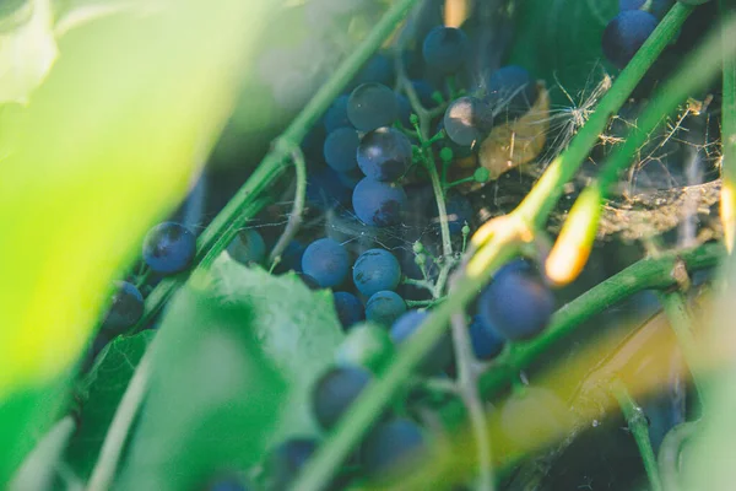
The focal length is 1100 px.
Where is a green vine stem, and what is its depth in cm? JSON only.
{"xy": [593, 307], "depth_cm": 24.3}
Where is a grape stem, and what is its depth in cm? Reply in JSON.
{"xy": [295, 209], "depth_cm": 28.1}
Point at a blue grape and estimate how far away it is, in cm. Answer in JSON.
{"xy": [517, 302], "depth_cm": 20.9}
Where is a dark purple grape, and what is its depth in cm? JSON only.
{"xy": [384, 154], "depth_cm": 27.3}
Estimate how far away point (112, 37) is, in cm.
26.1
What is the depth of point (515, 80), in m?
0.307
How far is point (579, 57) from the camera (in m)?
0.320
